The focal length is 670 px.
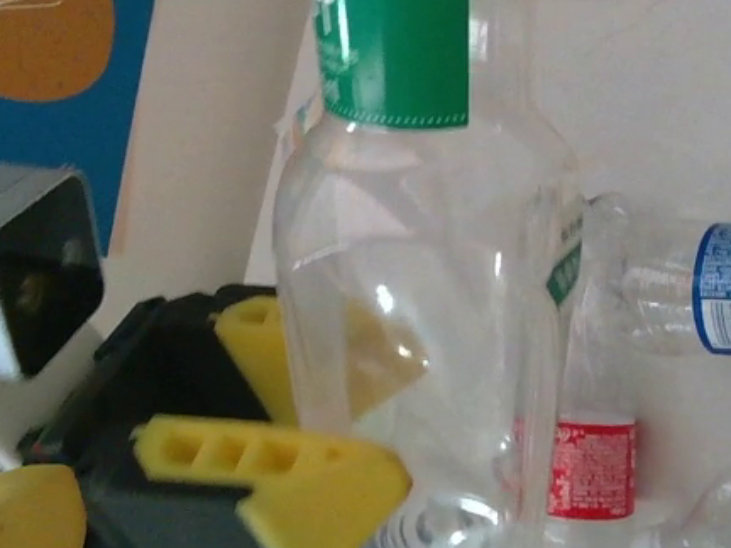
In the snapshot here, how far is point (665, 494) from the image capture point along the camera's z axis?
0.328 meters

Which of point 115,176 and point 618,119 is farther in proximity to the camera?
point 115,176

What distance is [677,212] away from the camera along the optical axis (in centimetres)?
33.4

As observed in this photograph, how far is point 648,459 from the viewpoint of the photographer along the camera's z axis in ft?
1.103

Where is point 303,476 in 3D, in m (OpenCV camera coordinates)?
(-0.014, 0.045, 0.150)

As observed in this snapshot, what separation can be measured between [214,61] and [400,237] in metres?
0.629

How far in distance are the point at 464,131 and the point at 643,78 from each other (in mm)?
280

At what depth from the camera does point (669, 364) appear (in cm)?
33.1

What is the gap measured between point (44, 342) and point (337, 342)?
84 millimetres

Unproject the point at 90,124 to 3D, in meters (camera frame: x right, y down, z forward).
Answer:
(-0.265, -0.145, 0.654)

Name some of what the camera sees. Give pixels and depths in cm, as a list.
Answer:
- bottle [406,296]: 13.0 cm

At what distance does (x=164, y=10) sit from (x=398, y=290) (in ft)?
2.026

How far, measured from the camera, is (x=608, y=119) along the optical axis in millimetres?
371

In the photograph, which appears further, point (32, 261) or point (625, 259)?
point (625, 259)

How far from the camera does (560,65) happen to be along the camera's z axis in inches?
15.78

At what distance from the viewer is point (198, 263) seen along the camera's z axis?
769 mm

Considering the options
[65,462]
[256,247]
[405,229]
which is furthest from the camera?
[256,247]

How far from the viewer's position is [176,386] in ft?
0.696
